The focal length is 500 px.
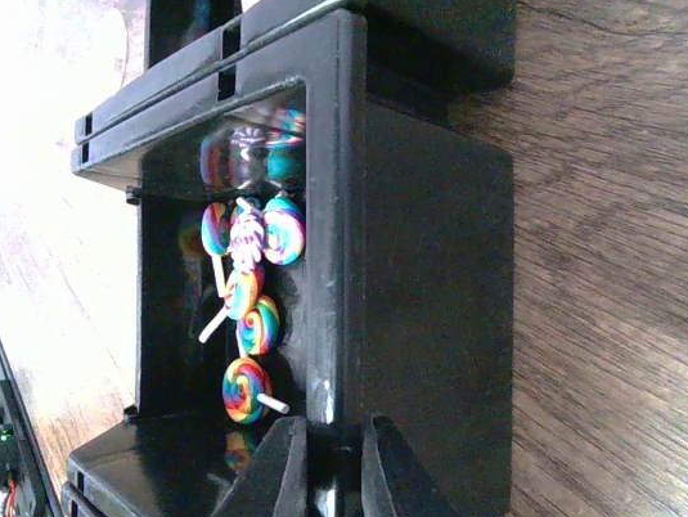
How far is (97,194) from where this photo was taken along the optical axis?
1.248ft

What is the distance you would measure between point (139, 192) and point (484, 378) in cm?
16.0

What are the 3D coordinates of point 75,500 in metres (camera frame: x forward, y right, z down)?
(0.165, -0.092, 0.083)

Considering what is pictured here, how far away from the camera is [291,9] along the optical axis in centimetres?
9.5

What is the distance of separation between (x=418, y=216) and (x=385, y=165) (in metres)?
0.015

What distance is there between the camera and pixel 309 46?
0.297 ft

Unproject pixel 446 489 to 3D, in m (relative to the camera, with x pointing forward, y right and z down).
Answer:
(0.119, 0.024, 0.055)

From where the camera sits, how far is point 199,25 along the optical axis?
0.226 meters

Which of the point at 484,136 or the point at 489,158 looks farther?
the point at 484,136

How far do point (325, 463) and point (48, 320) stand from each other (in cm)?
47.8

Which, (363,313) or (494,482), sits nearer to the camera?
(363,313)

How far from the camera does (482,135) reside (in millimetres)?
152

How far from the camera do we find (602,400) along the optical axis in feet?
0.413

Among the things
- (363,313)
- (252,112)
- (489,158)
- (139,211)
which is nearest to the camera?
(363,313)

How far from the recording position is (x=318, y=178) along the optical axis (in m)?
0.088

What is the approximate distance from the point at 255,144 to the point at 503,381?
3.66 inches

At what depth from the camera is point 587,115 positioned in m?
0.131

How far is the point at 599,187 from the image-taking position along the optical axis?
5.04 inches

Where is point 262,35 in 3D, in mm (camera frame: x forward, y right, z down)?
(101, -16, -45)

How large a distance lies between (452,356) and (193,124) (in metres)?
0.083

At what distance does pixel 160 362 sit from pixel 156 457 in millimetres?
55

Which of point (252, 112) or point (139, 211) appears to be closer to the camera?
point (252, 112)

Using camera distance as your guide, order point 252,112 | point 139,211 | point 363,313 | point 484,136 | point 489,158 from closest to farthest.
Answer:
point 363,313
point 252,112
point 489,158
point 484,136
point 139,211
